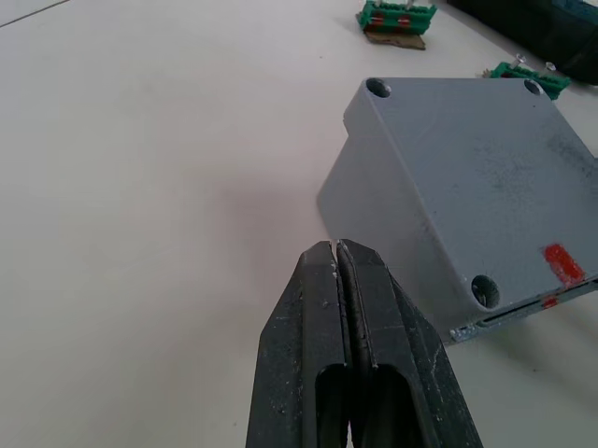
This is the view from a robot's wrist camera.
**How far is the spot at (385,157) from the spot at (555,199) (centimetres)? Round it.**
5 cm

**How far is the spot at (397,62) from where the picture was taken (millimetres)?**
236 mm

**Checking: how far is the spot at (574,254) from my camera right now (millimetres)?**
101 mm

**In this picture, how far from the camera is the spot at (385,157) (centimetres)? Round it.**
10 cm

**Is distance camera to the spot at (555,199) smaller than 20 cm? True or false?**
True

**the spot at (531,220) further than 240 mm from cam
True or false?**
False

